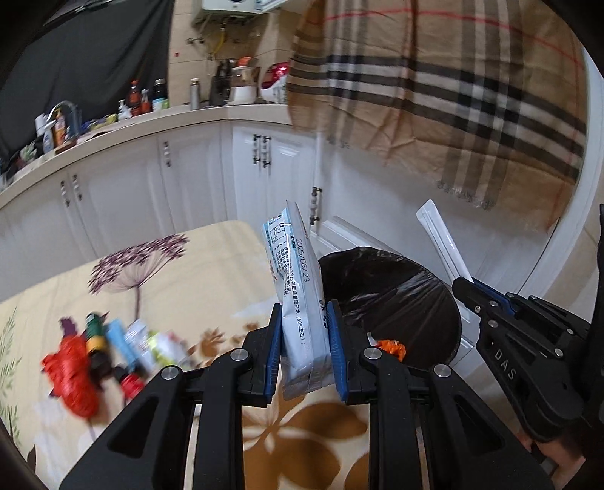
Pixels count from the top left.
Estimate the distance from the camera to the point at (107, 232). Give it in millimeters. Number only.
760

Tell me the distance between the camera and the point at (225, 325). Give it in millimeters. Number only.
203

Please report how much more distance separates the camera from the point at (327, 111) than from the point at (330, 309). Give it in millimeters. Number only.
331

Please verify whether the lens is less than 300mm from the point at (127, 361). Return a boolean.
true

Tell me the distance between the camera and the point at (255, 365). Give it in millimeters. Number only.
76

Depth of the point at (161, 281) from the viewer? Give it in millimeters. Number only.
239

